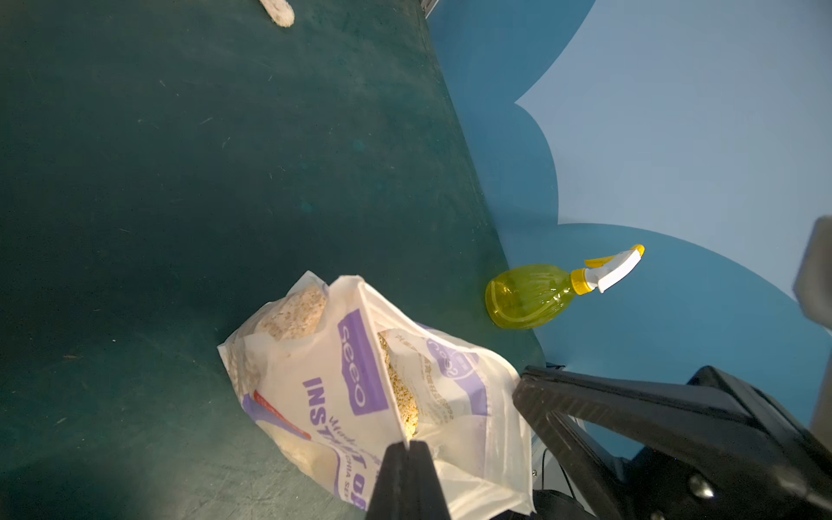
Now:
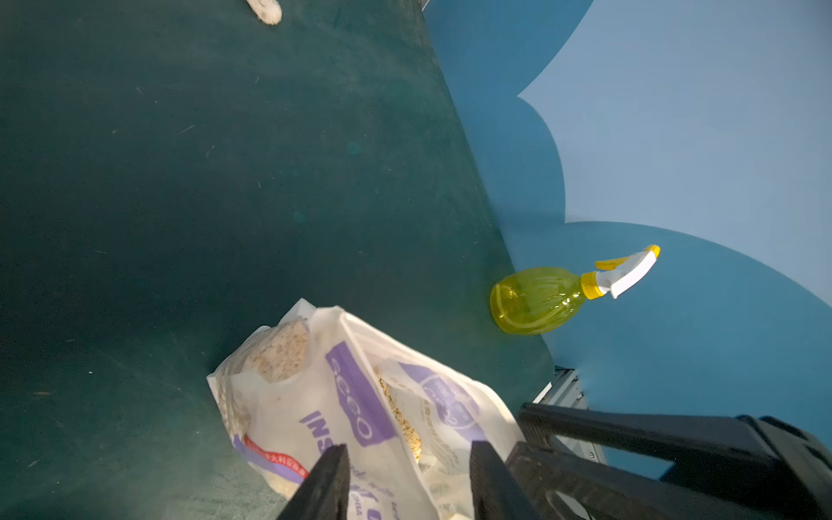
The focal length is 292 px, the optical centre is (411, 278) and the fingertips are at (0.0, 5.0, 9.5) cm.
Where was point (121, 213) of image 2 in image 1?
[144, 196]
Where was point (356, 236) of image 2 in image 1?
[359, 228]
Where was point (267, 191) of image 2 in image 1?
[277, 182]
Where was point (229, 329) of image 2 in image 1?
[239, 309]
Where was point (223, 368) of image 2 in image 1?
[233, 337]
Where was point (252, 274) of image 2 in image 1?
[261, 258]
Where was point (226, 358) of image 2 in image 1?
[236, 330]
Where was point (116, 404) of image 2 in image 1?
[136, 371]
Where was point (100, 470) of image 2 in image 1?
[121, 430]
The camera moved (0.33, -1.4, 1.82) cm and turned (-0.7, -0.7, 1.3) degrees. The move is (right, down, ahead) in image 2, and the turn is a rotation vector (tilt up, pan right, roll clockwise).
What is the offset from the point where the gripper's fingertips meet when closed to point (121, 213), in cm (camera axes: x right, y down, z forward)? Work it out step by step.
Match in image 1: (144, 196)
Lens distortion: small
With the camera's turn undone = (144, 196) rotated by (0.7, 0.7, -1.3) degrees = (148, 199)
Shift in x = 148 - 121 = 27 px
Pixels from centre = 148 - 411 = -263 px
Depth = (focal length * move right - pixels from centre * move ahead) / shift = (292 * 0.33 - (-263) * 1.82) / 27 = (96.36 - (-478.66)) / 27 = 575.02 / 27 = 21.3 cm
Right of the camera ≈ -21.2 cm
Down from the camera ≈ -4.5 cm
From the fingertips = (right, down, depth) - fingertips = (-21.2, -4.5, 21.3) - (0.0, 5.0, 9.5) = (-21.2, -9.5, 11.8) cm
Is that point where the fingertips would close? no
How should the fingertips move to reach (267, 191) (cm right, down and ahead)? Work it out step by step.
Match in image 1: (277, 182)
Lens distortion: small
With the camera's turn undone = (277, 182) rotated by (0.7, 0.7, -1.3) degrees = (279, 182)
Shift in x = 279 - 267 = 12 px
Pixels from centre = 279 - 411 = -132 px
Depth = (focal length * move right - pixels from centre * move ahead) / shift = (292 * 0.33 - (-132) * 1.82) / 12 = (96.36 - (-240.24)) / 12 = 336.6 / 12 = 28.1 cm
Right of the camera ≈ -13.8 cm
Down from the camera ≈ -7.8 cm
From the fingertips = (right, down, depth) - fingertips = (-13.8, -7.8, 28.1) - (0.0, 5.0, 9.5) = (-13.8, -12.8, 18.6) cm
Is that point where the fingertips would close? no
